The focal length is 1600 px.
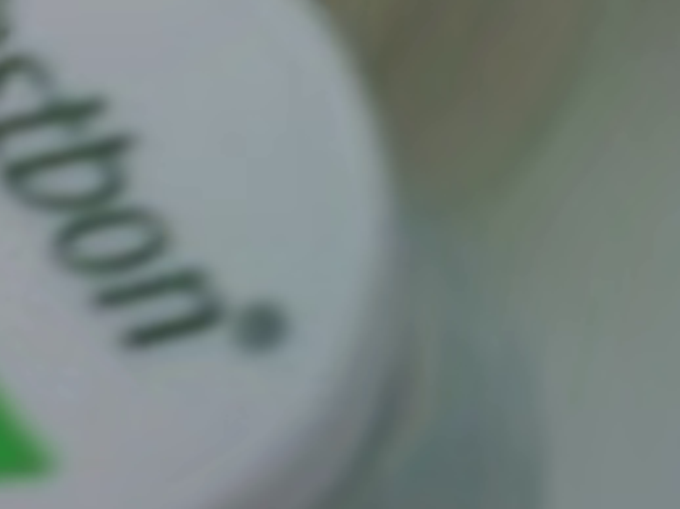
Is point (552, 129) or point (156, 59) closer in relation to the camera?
point (156, 59)

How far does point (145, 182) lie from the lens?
0.220ft

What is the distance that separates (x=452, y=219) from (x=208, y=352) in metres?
0.19

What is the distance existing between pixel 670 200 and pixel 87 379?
0.648ft

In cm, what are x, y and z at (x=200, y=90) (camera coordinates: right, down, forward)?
(-0.6, -0.7, 6.8)

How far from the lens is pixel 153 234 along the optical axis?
66 mm

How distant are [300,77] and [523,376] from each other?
18.0 centimetres

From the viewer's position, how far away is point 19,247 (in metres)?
0.07

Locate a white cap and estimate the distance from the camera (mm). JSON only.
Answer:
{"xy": [14, 213], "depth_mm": 67}

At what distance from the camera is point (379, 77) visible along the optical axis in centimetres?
25.9

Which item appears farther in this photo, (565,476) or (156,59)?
(565,476)

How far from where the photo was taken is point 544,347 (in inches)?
9.65

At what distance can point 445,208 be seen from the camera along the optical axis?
0.25 metres

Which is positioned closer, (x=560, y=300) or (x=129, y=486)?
(x=129, y=486)

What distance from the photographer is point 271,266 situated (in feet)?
0.22

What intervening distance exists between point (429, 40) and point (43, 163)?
0.648ft

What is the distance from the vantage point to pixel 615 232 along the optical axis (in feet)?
0.82

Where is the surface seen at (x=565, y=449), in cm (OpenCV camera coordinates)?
(3.4, 3.0, 24.0)
